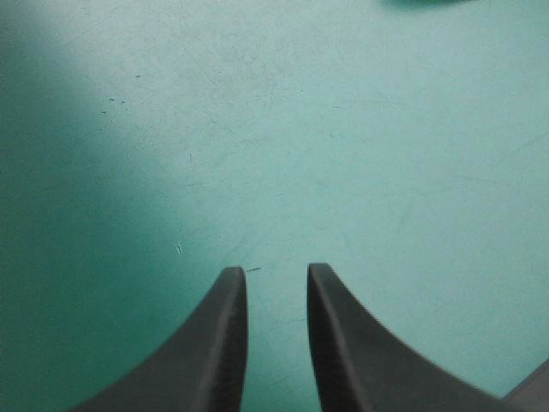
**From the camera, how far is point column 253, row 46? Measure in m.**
Looks like 0.362 m.

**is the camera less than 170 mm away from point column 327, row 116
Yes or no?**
no

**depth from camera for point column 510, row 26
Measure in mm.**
344 mm.

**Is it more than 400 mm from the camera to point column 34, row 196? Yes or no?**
no

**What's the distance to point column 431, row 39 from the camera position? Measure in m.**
About 0.345 m.

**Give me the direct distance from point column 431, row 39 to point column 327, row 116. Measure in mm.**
Looks like 113 mm.

